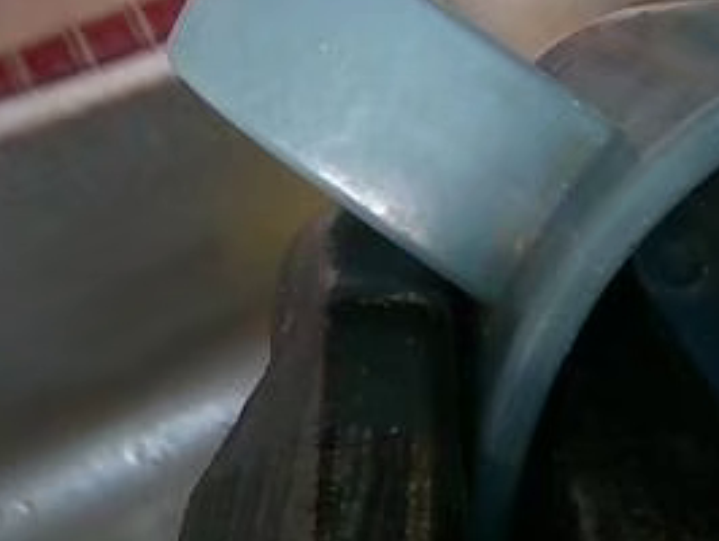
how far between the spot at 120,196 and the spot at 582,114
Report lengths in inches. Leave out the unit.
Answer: 11.2
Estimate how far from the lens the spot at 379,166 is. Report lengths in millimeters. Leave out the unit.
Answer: 73
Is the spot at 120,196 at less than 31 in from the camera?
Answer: yes
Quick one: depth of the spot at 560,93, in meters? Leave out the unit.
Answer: 0.071
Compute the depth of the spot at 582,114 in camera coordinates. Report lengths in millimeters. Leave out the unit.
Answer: 71
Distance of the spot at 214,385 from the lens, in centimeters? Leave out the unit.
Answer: 39.9
